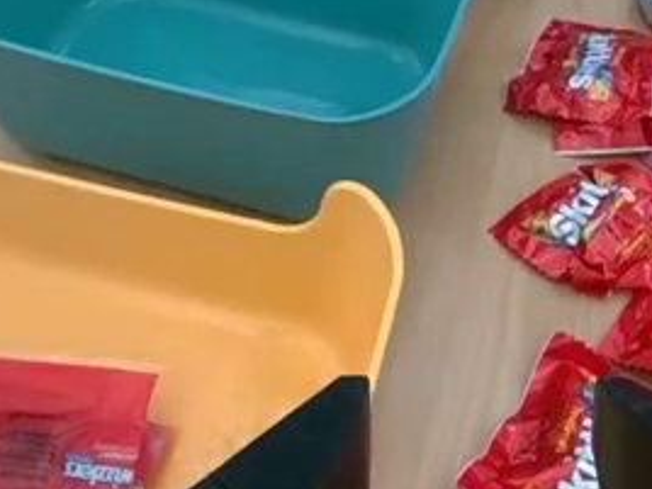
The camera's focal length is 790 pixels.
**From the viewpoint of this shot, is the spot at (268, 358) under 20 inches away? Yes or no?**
yes

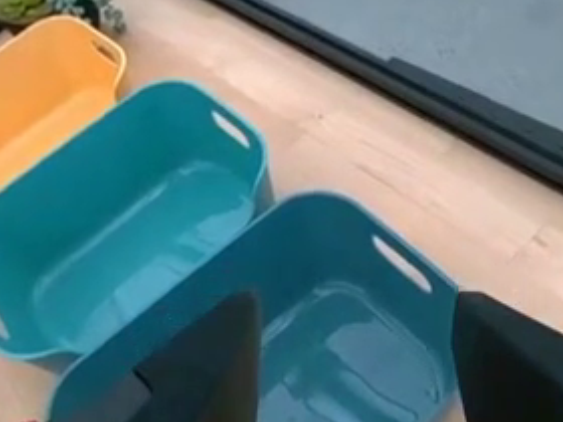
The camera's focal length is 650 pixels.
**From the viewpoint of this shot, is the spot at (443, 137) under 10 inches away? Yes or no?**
no

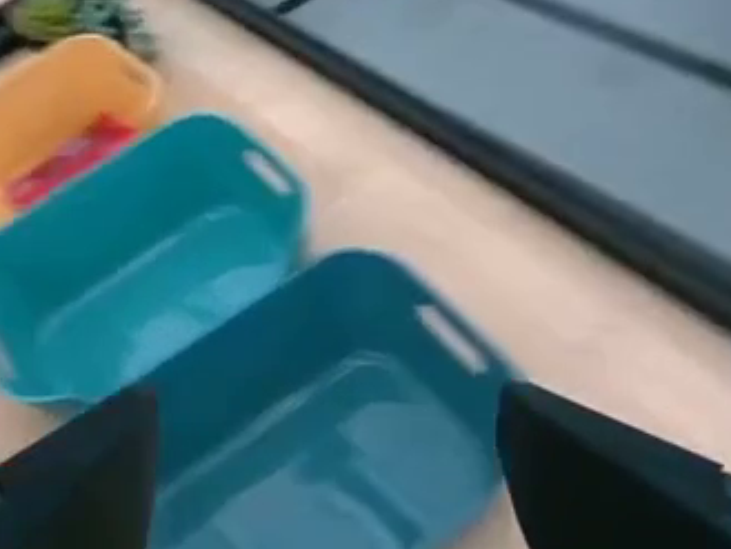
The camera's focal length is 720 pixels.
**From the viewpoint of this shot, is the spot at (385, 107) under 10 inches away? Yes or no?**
no

